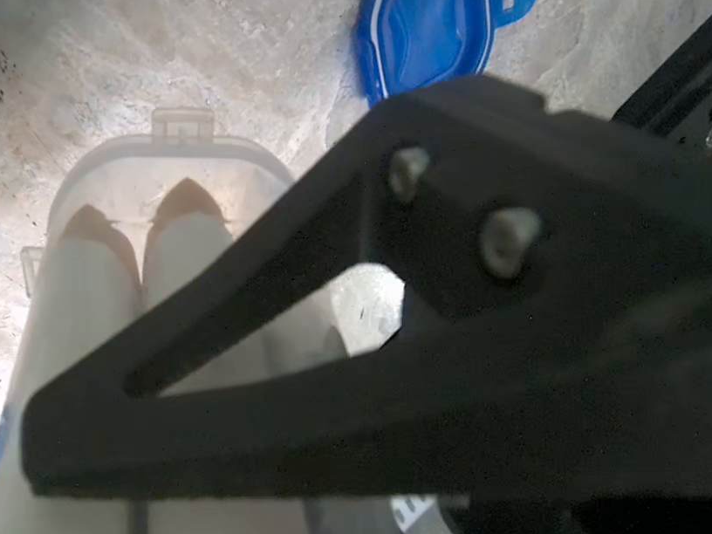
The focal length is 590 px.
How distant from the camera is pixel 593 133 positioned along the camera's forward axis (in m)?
0.09

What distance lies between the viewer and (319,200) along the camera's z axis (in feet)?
0.29

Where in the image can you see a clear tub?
(172, 168)

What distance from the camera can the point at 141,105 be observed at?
25.2 cm

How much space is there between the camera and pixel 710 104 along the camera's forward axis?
0.52 m

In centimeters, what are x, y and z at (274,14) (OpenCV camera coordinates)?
(-4.0, -10.9, 28.3)

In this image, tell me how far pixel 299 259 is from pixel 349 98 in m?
0.25

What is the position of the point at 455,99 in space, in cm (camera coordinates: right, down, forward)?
(1.3, -2.3, 9.7)

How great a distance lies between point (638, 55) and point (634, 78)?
1.4 centimetres

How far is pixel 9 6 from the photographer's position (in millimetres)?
208

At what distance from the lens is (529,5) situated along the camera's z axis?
1.231ft

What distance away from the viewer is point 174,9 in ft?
0.82

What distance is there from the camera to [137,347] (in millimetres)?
72
